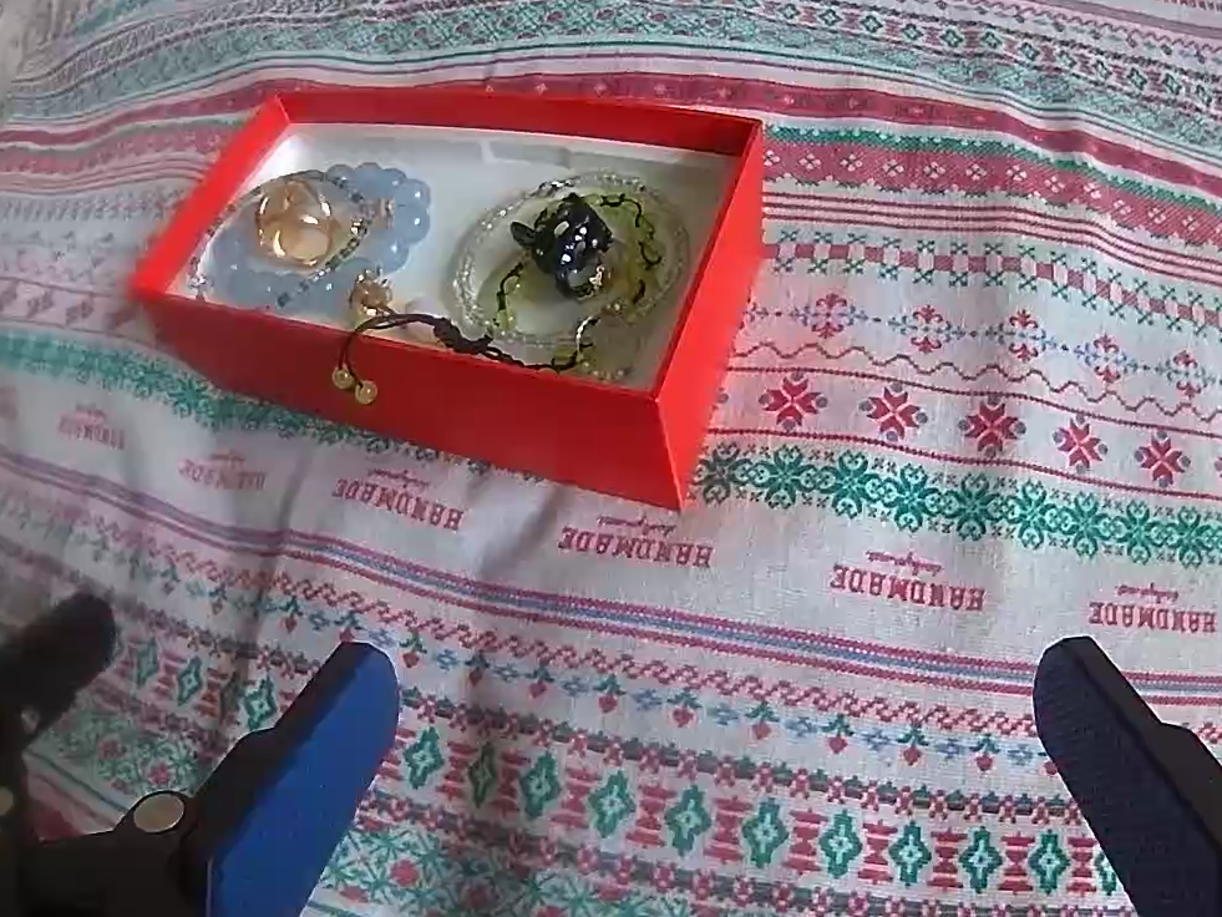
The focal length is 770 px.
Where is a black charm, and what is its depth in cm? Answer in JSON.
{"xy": [572, 239], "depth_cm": 18.8}
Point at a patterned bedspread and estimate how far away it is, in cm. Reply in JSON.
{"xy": [1201, 308], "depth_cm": 22.6}
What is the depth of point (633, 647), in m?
0.188
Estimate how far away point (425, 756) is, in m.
0.176
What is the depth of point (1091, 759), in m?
0.083
